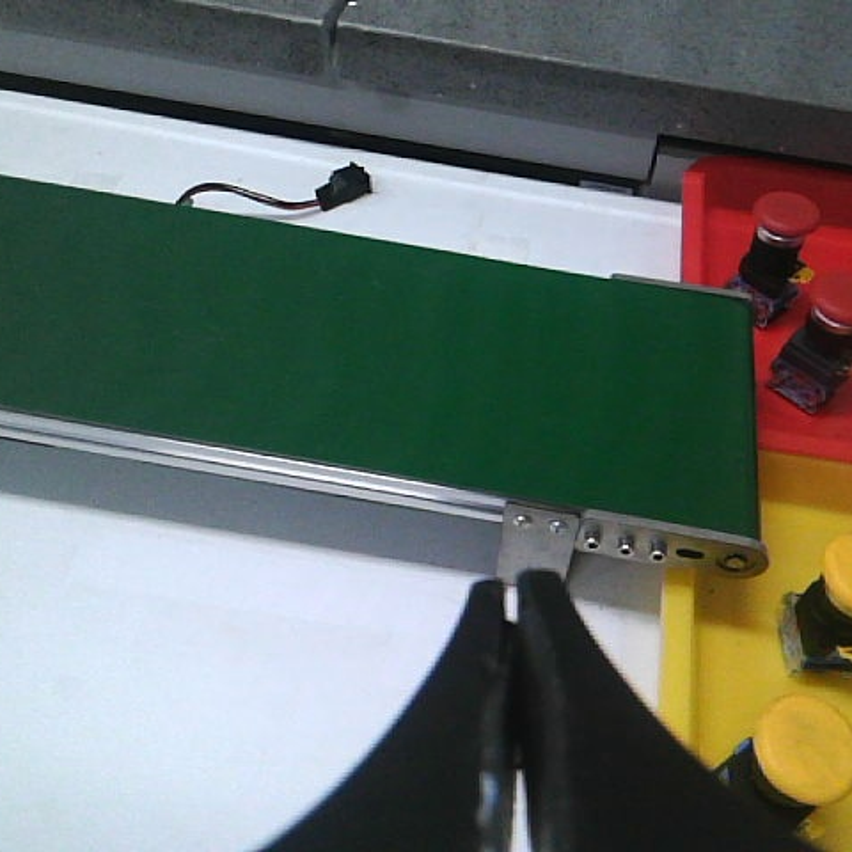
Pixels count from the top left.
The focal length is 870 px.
Pulling the red button located at [787, 213] to centre it in the picture: is the trailing edge its left or right side?
right
Moving straight at a fixed speed, which of the yellow button located at [806, 746] or the red button located at [787, 213] would take the camera fewer seconds to touch?
the yellow button
From which side should air be blown at the yellow button located at [806, 746] to move it toward the photo's middle, left or right?
right
If I flick the red button located at [787, 213] sideways toward whichever left-or-right border of the image is closest, does it go right or left?
right
If the yellow button located at [806, 746] were pushed sideways toward the image's nearest edge, would it go left or right?
right
If a horizontal line sweeps down the photo from its top edge, which would it touch first, the red button located at [787, 213] or the yellow button located at [806, 746]?
the red button
